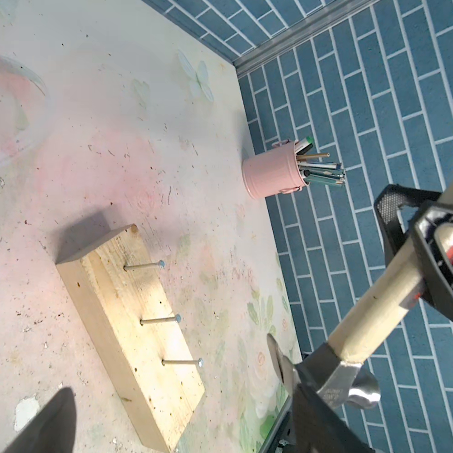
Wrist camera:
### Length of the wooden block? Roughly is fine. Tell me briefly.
Looks like 20 centimeters.

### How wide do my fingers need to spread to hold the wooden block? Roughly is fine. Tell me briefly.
Roughly 9 centimeters.

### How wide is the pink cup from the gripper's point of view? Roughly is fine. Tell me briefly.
roughly 11 centimeters

